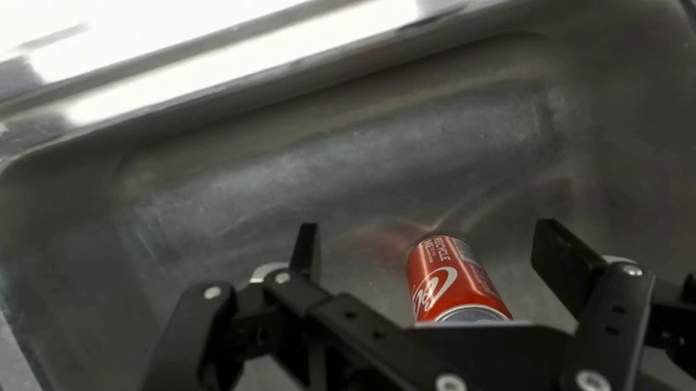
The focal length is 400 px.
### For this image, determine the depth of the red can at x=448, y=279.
Roughly 24.8 cm.

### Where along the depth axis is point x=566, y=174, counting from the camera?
Roughly 29.9 cm.

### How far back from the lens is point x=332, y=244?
Roughly 32.5 cm.

